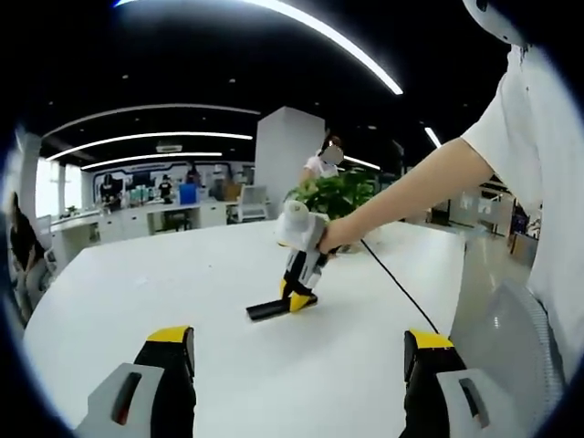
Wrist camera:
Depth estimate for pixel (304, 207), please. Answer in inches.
Depth: 11.2 in.
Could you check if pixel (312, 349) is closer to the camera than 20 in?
Yes.
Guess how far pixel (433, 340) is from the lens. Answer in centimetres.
7.5 cm or so.
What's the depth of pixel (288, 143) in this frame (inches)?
Pixel (288, 143) sits about 98.5 in away.
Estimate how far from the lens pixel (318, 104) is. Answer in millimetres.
Estimated at 2610 mm.
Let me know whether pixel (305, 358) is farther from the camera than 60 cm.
No.
